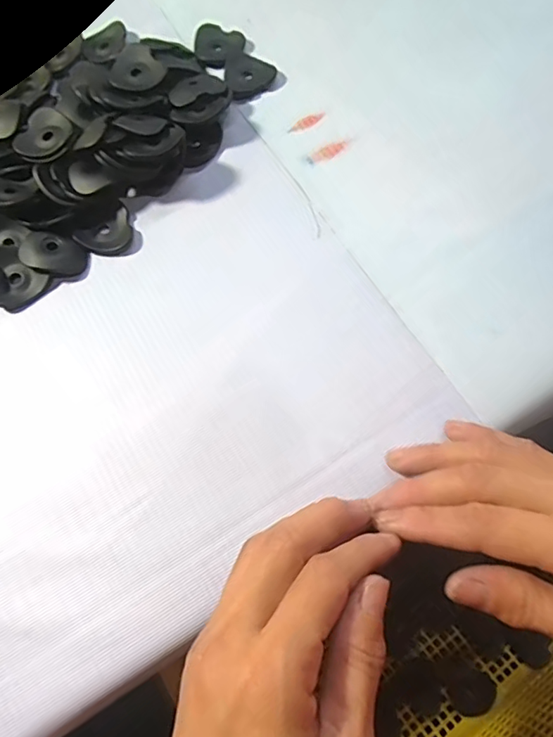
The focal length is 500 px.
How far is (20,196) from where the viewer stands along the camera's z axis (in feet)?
0.927

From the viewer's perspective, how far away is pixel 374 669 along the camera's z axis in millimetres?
166

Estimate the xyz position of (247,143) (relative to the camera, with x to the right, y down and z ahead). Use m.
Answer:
(-0.019, -0.145, 0.320)

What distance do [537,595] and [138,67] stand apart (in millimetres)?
354

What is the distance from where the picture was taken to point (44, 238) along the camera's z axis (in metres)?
0.285

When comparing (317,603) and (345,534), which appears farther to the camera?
(345,534)

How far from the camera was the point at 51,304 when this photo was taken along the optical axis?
0.939 feet

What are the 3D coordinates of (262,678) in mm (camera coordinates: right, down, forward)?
(-4, 93, 149)

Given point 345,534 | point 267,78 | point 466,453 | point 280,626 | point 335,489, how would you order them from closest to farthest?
1. point 280,626
2. point 345,534
3. point 466,453
4. point 335,489
5. point 267,78

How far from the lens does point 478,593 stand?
18.7 cm

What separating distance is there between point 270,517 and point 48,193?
0.714ft

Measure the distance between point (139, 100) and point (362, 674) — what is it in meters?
0.322

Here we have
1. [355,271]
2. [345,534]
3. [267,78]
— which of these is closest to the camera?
[345,534]

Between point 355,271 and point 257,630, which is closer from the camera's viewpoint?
point 257,630

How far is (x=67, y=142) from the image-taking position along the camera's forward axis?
0.296m

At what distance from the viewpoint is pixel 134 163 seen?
11.26 inches

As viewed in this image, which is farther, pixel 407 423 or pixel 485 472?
pixel 407 423

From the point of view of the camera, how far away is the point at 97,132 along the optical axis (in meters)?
0.283

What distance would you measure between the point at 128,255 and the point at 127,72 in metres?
0.122

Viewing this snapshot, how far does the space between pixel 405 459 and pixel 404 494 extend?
22 mm

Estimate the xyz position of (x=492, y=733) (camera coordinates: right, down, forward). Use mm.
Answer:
(155, 261, 357)

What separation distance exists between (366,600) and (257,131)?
11.07 inches

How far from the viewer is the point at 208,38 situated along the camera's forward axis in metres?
0.349
